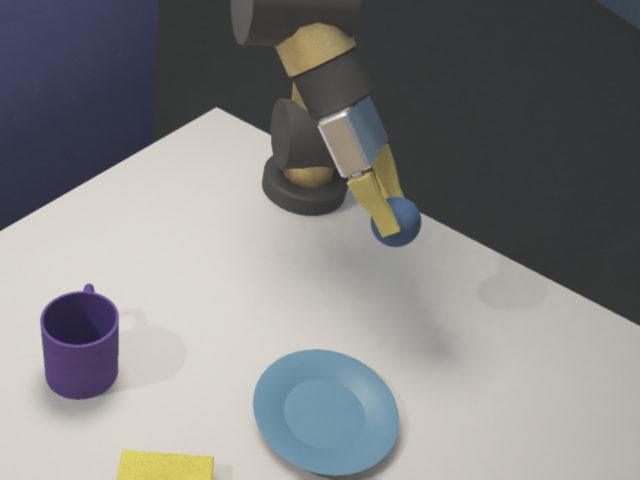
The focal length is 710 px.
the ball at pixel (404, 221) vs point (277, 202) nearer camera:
The ball at pixel (404, 221).
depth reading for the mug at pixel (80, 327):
78.9 centimetres.
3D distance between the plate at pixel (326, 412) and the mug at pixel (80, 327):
28.9 centimetres.
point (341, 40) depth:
71.3 centimetres.
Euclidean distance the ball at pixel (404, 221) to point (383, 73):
234.8 centimetres.
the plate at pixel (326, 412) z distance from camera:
80.0 centimetres.
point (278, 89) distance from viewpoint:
274.3 centimetres.
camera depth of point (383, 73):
301.1 centimetres.
